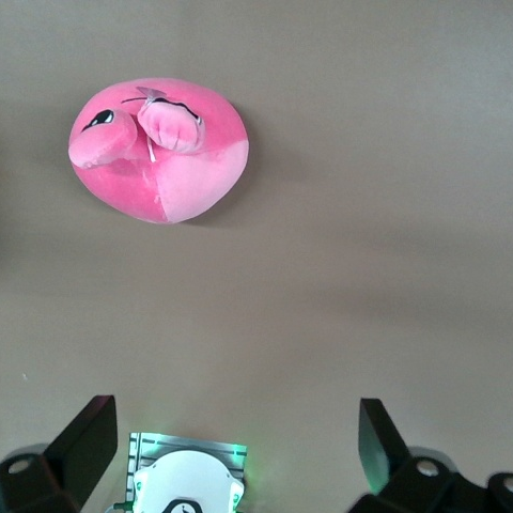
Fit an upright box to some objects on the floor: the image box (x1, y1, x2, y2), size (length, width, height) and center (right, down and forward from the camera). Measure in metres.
pink plush toy: [68, 78, 248, 223], [0.155, 0.136, 0.196], [-0.091, -0.107, 0.429] m

